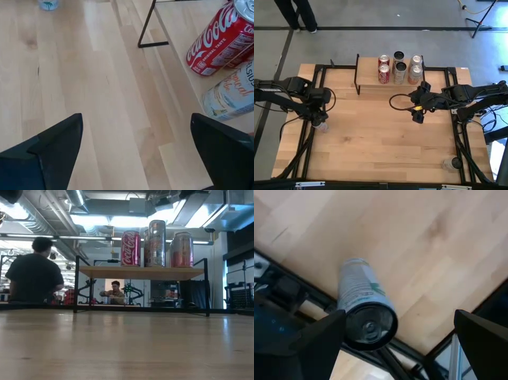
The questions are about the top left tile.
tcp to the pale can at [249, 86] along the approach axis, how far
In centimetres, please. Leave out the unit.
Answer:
9.6
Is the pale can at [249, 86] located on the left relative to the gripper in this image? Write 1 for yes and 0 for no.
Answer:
0
